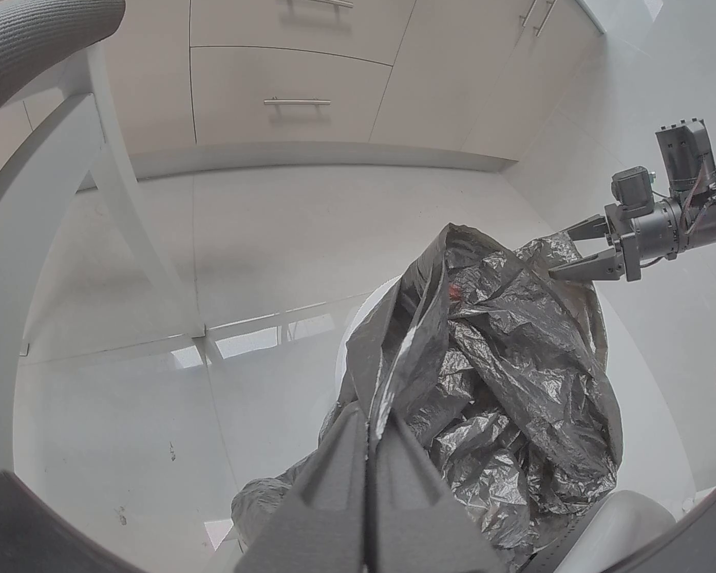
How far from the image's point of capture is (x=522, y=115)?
0.773 meters

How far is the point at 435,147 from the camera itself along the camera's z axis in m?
0.795

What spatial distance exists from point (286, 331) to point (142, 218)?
30.8cm

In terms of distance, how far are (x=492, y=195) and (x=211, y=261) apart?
3.345 ft

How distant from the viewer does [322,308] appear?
50.6 centimetres

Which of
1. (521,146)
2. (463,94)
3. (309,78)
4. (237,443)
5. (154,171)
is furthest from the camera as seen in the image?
(521,146)

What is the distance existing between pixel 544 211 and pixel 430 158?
1.904 ft

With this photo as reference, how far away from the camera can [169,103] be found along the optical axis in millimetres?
401

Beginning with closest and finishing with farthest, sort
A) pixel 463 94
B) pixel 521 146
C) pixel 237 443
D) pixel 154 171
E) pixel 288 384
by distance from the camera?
1. pixel 237 443
2. pixel 288 384
3. pixel 154 171
4. pixel 463 94
5. pixel 521 146

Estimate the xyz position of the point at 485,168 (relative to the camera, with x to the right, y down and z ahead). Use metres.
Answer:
(0.580, -0.530, 1.061)

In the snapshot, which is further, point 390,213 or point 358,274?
point 390,213

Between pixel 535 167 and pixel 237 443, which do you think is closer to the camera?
pixel 237 443

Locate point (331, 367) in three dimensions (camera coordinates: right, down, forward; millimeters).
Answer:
(-47, 140, 449)

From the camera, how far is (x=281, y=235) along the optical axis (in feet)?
1.889

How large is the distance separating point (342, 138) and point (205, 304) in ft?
1.759

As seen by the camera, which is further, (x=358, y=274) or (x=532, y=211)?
(x=532, y=211)

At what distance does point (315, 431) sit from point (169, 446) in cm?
22.5

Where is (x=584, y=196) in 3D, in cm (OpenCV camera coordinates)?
(89.0, -34.4, 80.1)

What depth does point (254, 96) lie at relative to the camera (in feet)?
1.549

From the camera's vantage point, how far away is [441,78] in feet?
1.890

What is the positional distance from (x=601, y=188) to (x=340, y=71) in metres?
0.999

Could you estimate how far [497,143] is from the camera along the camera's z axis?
34.19 inches

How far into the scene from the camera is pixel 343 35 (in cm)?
41.8
